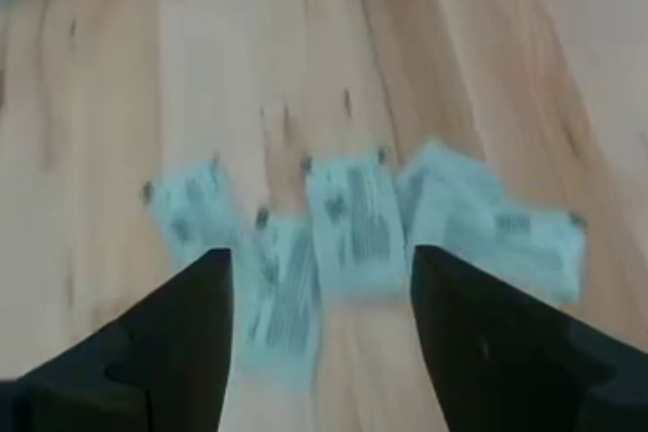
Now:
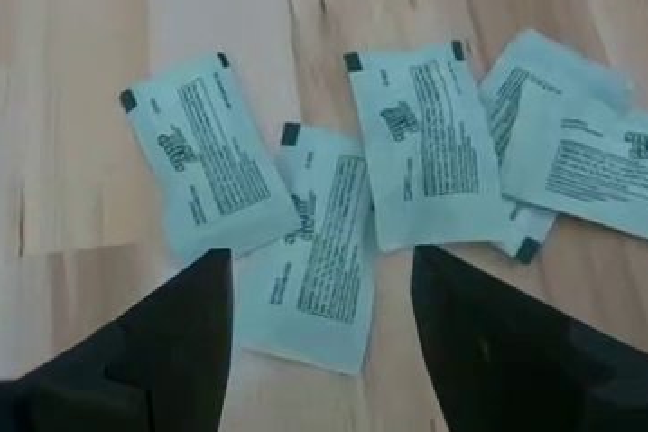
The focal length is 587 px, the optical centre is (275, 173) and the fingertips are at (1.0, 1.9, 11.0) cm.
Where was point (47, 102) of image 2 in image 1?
[89, 194]
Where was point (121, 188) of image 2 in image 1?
[142, 257]
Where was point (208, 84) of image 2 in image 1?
[206, 181]
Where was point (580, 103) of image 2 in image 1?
[464, 193]
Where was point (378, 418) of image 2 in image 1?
out of view
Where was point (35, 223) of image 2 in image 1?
[80, 281]
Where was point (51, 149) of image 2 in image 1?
[92, 228]
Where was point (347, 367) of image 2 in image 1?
[299, 391]
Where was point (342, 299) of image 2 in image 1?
[297, 339]
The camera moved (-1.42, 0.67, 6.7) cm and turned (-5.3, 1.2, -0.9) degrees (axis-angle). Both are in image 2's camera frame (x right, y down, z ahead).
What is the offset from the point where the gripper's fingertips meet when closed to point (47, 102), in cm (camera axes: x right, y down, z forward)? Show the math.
In image 1: (89, 194)
Lens distortion: small
With the camera's turn undone = (89, 194) rotated by (5.3, -1.2, 0.9) degrees = (75, 137)
Disparity in y = 137 − 102 = 35 px
Pixels from centre = 137 − 173 = -36 px
Depth = (focal length × move down − pixels from centre × move ahead) ÷ disparity = (587 × 0.67 − (-36) × 6.7) ÷ 35 = (393.29 − (-241.2)) ÷ 35 = 634.49 ÷ 35 = 18.1 cm
Right of the camera = (x − centre x) × depth ÷ focal length = (47 − 275) × 18.1 ÷ 587 = -7.0 cm
Down from the camera = (y − centre y) × depth ÷ focal length = (102 − 173) × 18.1 ÷ 587 = -2.2 cm
Offset = (right, down, depth) − fingertips = (-7.0, -2.2, 18.1) − (1.0, 1.9, 11.0) = (-8.0, -4.1, 7.1) cm
Between the fingers? no
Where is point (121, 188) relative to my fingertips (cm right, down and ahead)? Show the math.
In image 1: (142, 257)
Lens distortion: small, but the parallax is too slight for a reliable depth
Depth ≈ 16.3 cm
Right of the camera = (x − centre x) × depth ÷ focal length = (121 − 275) × 16.3 ÷ 587 = -4.3 cm
Down from the camera = (y − centre y) × depth ÷ focal length = (188 − 173) × 16.3 ÷ 587 = 0.4 cm
Offset = (right, down, depth) − fingertips = (-4.3, 0.4, 16.3) − (1.0, 1.9, 11.0) = (-5.3, -1.5, 5.3) cm
Between the fingers? no
